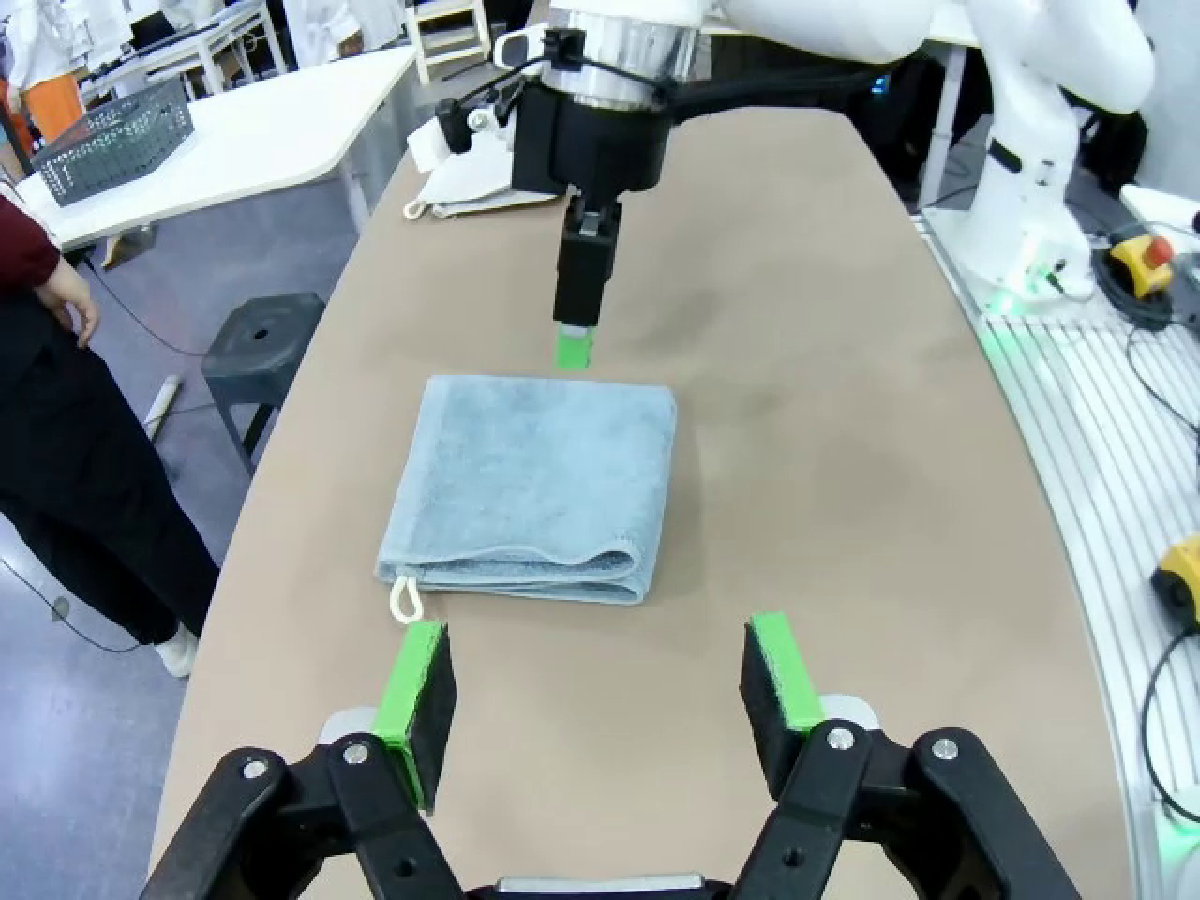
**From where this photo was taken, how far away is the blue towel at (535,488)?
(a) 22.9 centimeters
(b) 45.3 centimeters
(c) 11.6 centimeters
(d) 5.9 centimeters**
b

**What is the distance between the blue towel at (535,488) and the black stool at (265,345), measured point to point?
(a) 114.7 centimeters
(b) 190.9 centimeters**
a

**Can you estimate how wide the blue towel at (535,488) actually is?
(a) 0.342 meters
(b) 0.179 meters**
b

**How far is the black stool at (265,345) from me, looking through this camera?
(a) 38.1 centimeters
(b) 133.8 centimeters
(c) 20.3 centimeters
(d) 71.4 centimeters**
b

